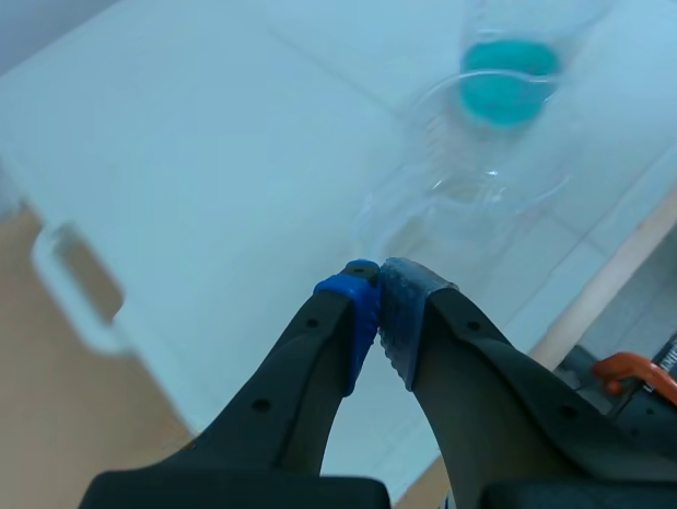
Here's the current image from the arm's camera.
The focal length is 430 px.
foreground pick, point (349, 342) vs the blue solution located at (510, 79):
Point (349, 342)
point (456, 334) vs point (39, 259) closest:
Point (456, 334)
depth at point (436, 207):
32.3 cm
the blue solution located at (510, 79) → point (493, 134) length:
4.2 cm
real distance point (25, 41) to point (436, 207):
47.8 cm
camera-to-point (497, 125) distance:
34.7 cm
